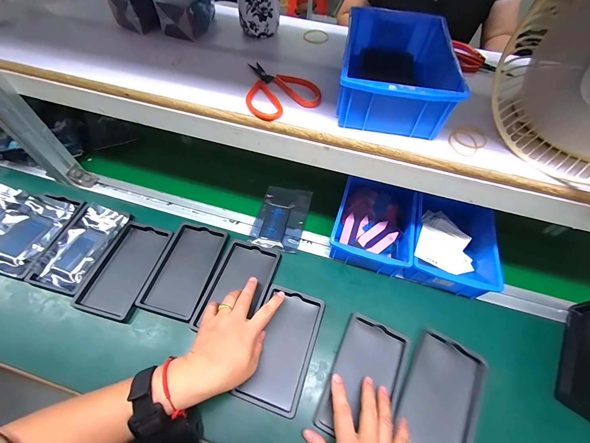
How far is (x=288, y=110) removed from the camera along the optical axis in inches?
13.98

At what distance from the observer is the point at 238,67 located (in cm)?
46.0

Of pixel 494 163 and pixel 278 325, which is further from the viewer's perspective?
pixel 278 325

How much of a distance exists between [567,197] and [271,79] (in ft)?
1.262

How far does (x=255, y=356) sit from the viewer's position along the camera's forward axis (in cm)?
35.7

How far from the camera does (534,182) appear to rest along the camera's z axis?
0.304m

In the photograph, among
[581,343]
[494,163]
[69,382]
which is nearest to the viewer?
[494,163]

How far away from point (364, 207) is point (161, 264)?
0.378 metres

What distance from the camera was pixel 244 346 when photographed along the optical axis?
0.348 metres

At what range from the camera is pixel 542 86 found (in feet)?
1.000

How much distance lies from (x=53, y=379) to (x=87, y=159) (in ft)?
1.377

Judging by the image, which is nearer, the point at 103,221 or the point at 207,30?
the point at 207,30

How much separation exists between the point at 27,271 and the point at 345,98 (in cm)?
54.6

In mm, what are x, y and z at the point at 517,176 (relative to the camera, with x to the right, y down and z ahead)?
(251, -50, 305)

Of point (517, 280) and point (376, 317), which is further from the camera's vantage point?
point (517, 280)

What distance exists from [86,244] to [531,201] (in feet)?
2.188

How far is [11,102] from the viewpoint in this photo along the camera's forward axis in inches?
16.47

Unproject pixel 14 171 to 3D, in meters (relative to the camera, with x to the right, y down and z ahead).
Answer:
(-0.568, -0.102, 0.550)

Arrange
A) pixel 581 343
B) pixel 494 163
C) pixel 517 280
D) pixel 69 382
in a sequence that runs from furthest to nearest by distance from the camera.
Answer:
pixel 517 280 → pixel 581 343 → pixel 69 382 → pixel 494 163

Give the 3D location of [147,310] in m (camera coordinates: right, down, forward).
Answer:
(-0.228, 0.138, 0.419)

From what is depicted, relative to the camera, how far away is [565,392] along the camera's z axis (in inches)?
15.07

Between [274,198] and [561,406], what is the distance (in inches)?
21.56

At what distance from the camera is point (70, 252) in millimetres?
466
